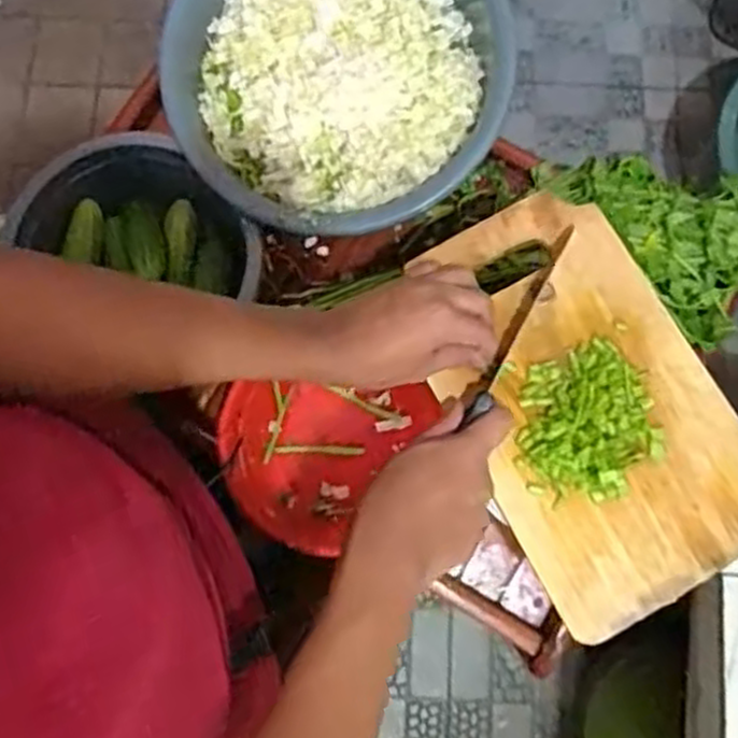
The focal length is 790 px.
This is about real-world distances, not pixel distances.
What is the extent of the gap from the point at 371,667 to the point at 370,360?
0.599 ft

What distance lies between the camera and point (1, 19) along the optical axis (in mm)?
1442

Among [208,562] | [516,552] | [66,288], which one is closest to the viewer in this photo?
[66,288]

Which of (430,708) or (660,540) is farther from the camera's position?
(430,708)

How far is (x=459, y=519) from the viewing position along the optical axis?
0.506 m

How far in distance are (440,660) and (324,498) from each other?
0.689m

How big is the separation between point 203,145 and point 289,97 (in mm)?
91

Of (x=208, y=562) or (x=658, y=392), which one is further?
(x=658, y=392)

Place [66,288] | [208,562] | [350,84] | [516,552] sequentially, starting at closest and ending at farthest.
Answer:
[66,288] → [208,562] → [350,84] → [516,552]

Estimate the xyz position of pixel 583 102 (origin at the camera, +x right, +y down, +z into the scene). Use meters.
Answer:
(0.400, -0.497, 1.411)

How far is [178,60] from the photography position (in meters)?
0.682

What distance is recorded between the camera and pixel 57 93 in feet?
4.663

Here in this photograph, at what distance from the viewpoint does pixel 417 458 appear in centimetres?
51.1

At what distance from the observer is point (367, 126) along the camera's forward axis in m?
0.684

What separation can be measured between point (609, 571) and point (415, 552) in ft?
0.564

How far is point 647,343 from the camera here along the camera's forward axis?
1.921 ft

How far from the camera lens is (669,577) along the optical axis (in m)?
0.567

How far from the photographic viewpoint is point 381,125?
68.6 cm

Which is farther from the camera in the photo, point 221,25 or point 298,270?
point 298,270

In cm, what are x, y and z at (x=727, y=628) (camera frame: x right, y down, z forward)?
(30.1, 21.3, 70.1)

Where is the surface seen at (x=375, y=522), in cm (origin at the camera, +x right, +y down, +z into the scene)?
(0.4, 8.6, 47.8)

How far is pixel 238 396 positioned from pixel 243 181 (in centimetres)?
19.9

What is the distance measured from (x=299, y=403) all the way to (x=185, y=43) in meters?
0.354
